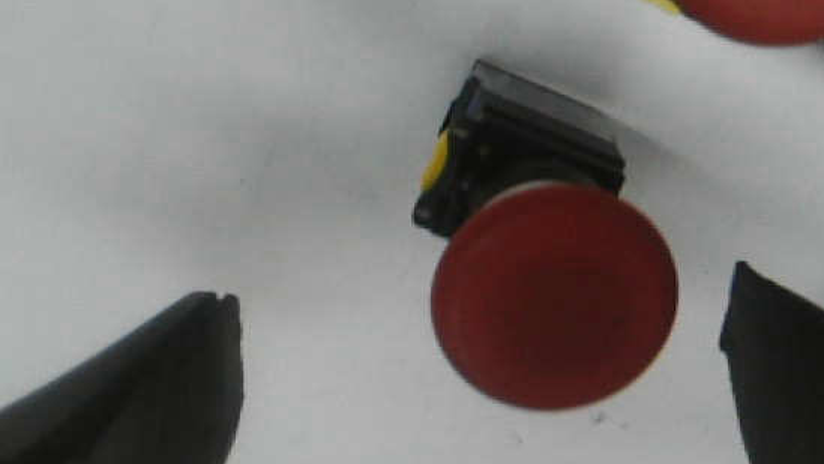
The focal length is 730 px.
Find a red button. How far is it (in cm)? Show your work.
Location: (556, 284)
Endpoints: (434, 322), (674, 274)
Size in pixels = √((674 - 434)² + (322 - 274)²) = 245 px
Physical size ≈ 3.8 cm
Distance from the camera = focal length × physical size / size in pixels = 730 × 3.8 / 245 = 11.3 cm
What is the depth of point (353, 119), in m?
0.179
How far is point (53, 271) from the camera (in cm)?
18.9
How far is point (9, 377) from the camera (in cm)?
20.0
